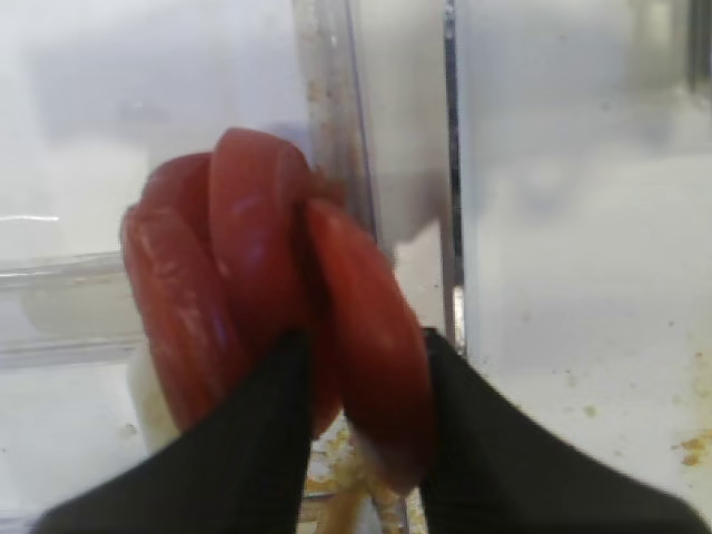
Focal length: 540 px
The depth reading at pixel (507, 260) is 16.7 cm.
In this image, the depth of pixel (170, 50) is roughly 14.7 cm.
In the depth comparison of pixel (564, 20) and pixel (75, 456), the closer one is pixel (564, 20).
